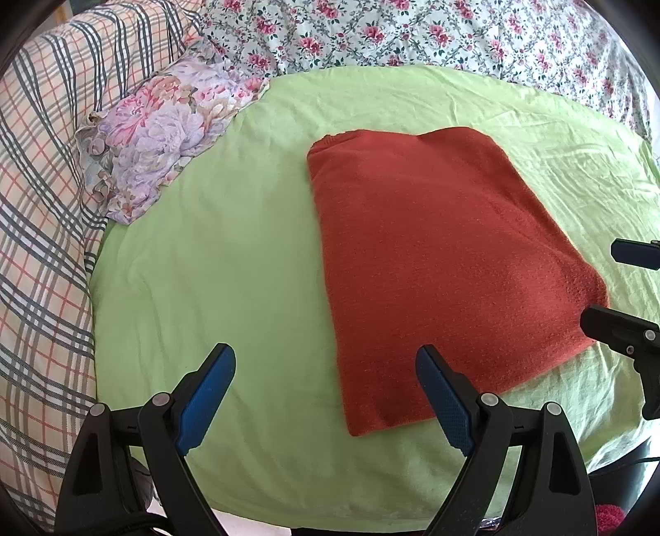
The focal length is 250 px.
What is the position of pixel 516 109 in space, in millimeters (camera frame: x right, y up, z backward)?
(297, 257, -251)

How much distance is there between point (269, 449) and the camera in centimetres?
14.7

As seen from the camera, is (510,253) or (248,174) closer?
(510,253)

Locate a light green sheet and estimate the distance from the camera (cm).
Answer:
[215,263], 26.4 cm

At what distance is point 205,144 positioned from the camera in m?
0.398

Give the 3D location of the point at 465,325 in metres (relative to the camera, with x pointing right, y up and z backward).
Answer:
(0.081, -0.029, -0.131)

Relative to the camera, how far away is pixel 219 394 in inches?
3.49

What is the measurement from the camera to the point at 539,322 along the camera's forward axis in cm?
11.6

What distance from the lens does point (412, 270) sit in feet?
0.512

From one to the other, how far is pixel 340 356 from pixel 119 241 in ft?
1.395

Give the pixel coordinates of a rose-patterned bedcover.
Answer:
[453,32]

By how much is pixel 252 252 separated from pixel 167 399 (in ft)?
0.658

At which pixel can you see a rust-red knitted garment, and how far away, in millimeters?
(433, 256), 156 millimeters

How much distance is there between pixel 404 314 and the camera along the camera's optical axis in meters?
0.145

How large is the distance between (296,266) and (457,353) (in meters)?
0.150

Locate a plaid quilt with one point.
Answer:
(45, 206)

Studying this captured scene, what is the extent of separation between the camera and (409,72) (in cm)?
33.0

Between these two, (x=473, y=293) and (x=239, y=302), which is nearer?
(x=473, y=293)

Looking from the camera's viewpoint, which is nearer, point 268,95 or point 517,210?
point 517,210

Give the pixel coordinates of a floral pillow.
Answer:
(165, 132)

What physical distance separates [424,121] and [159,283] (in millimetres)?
408

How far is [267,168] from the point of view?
324 mm
